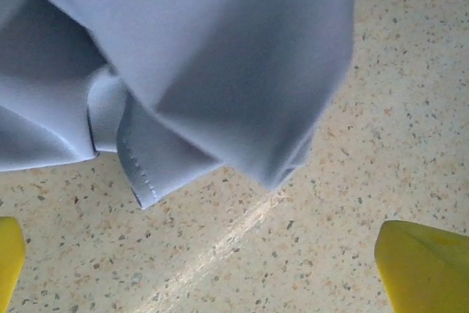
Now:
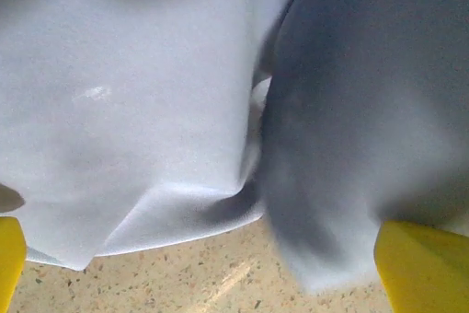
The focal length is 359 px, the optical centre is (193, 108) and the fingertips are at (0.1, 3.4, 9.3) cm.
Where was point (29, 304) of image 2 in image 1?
[33, 221]
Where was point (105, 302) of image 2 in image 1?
[118, 221]
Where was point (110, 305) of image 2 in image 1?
[124, 224]
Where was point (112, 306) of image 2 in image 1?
[126, 225]
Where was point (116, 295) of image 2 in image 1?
[130, 214]
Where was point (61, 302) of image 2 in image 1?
[68, 220]
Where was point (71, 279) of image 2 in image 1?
[77, 196]
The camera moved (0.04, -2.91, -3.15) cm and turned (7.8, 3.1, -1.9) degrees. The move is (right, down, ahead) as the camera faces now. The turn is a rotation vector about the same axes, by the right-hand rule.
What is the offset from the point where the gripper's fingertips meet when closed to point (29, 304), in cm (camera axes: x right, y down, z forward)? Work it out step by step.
Same point in image 1: (33, 221)
Lens distortion: small
With the camera's turn undone = (33, 221) rotated by (-7.8, -3.1, 1.9) degrees = (-5, 275)
Shift in x = -5 - 29 = -34 px
Pixels from centre = -5 - 193 = -198 px
Depth = (focal length · move right - pixels from centre · move ahead) / shift = (359 · 0.04 - (-198) · (-3.15)) / (-34) = (14.36 - 623.7) / (-34) = -609.34 / (-34) = 17.9 cm
Right of the camera = (x - centre x) · depth / focal length = (29 - 193) · 17.9 / 359 = -8.2 cm
Down from the camera = (y - centre y) · depth / focal length = (304 - 108) · 17.9 / 359 = 9.8 cm
From the fingertips = (right, down, depth) - fingertips = (-8.2, 9.8, 17.9) - (0.1, 3.4, 9.3) = (-8.3, 6.4, 8.6) cm
Would the fingertips close on that exact spot? no
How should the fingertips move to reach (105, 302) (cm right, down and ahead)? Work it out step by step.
Same point in image 1: (118, 221)
Lens distortion: small
With the camera's turn undone = (118, 221) rotated by (-7.8, -3.1, 1.9) degrees = (88, 276)
Shift in y = 276 - 302 = -26 px
Pixels from centre = 276 - 108 = 168 px
Depth = (focal length · move down - pixels from centre · move ahead) / shift = (359 · (-2.91) - 168 · (-3.15)) / (-26) = (-1044.69 - (-529.2)) / (-26) = -515.49 / (-26) = 19.8 cm
Right of the camera ≈ -4.9 cm
Down from the camera ≈ 10.9 cm
From the fingertips = (right, down, depth) - fingertips = (-4.9, 10.9, 19.8) - (0.1, 3.4, 9.3) = (-5.0, 7.5, 10.5) cm
Would the fingertips close on that exact spot? no
